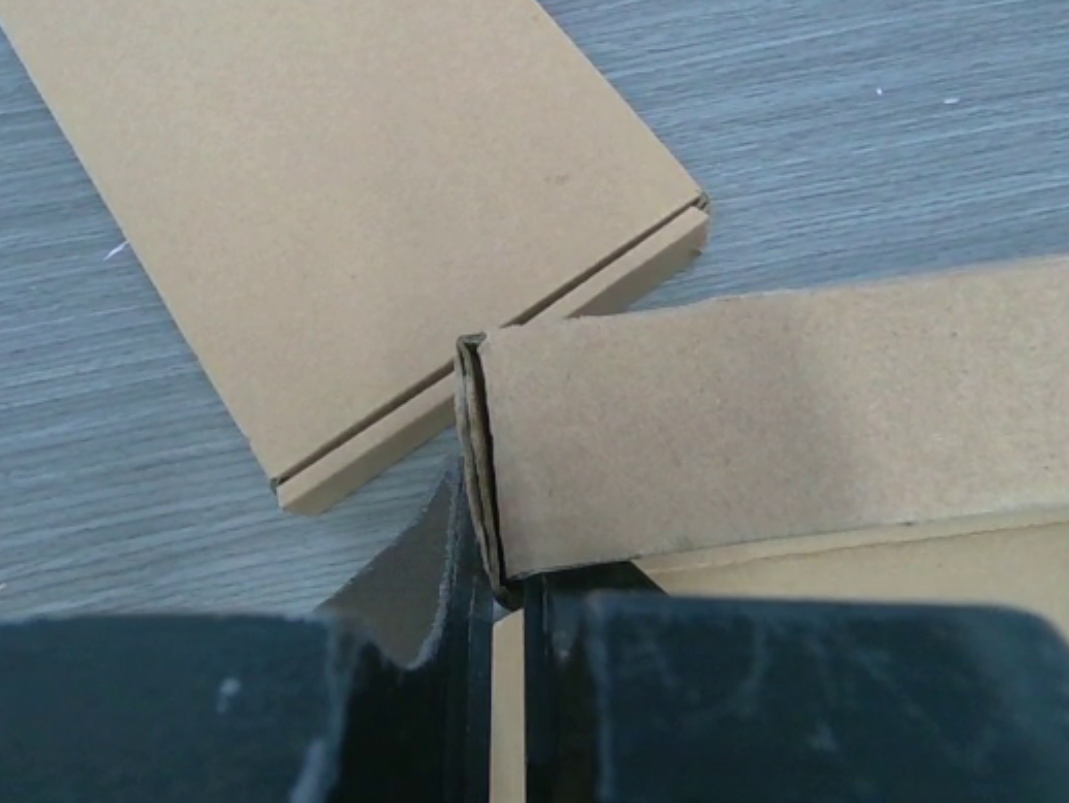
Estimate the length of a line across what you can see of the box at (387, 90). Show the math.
True size ~ 12.9 cm
Opposite edges: (130, 242), (535, 3)
Size in pixels = sqrt((535 - 130)**2 + (242 - 3)**2) = 470 px
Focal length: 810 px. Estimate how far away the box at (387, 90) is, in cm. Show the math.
Distance = focal length * true size / size in pixels = 810 * 12.9 / 470 = 22.2 cm
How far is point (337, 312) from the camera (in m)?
0.204
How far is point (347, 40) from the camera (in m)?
0.228
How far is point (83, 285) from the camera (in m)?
0.246
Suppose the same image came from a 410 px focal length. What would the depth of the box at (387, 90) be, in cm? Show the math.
Distance = focal length * true size / size in pixels = 410 * 12.9 / 470 = 11.3 cm
